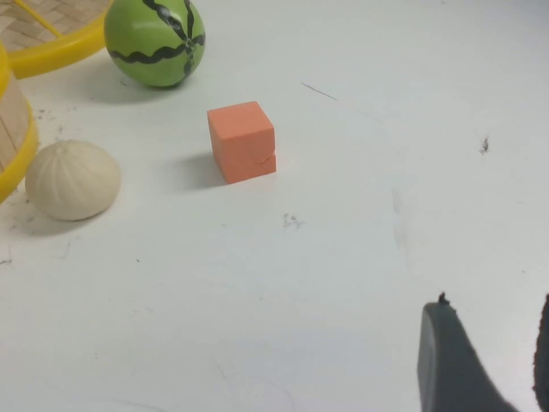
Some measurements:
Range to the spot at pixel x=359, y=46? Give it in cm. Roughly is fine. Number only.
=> 48
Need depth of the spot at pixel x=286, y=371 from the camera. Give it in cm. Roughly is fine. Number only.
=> 23
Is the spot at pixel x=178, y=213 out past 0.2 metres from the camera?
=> yes
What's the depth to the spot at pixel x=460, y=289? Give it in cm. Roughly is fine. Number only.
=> 26
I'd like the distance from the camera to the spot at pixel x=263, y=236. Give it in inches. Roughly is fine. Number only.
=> 12
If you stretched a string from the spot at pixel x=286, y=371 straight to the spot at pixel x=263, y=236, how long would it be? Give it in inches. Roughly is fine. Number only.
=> 3
